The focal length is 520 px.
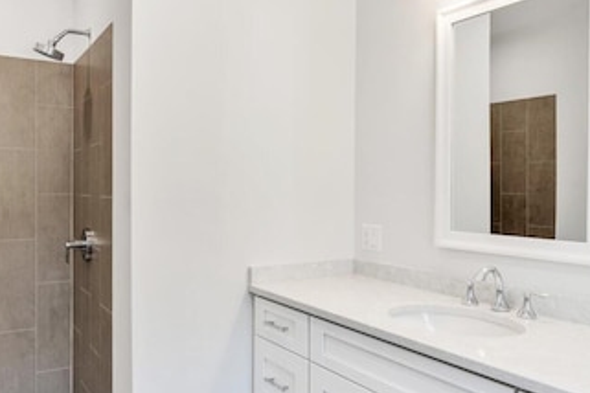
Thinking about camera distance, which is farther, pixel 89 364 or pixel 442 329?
pixel 89 364

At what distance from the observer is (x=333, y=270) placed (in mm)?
2327

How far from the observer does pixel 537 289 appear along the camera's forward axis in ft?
5.59

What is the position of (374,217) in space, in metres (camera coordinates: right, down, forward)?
(0.34, 0.09, 2.30)

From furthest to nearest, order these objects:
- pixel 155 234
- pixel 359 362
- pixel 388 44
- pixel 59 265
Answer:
pixel 59 265 → pixel 388 44 → pixel 155 234 → pixel 359 362

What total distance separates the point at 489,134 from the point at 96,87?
65.6 inches

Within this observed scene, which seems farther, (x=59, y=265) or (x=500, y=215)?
(x=59, y=265)

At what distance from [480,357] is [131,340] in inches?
47.5

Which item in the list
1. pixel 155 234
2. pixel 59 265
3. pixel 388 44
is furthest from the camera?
pixel 59 265

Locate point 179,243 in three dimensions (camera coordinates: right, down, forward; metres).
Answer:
(-0.44, 0.18, 1.93)

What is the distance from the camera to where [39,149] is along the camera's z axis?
2.69 metres

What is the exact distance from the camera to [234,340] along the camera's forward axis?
2.08 m

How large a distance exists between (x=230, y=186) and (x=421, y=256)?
0.80 metres

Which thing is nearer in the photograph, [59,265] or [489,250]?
[489,250]

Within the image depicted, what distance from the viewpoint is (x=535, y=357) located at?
1255 mm

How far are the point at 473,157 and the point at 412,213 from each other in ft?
1.12

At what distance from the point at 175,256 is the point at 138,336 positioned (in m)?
0.32

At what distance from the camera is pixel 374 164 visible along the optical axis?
7.59 feet

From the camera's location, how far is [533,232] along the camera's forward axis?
1.72 metres

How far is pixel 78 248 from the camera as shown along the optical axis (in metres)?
2.64

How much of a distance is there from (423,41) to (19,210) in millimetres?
2136

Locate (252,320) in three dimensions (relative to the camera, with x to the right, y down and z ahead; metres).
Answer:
(-0.18, 0.51, 2.13)

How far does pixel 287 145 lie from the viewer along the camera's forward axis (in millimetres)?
2206
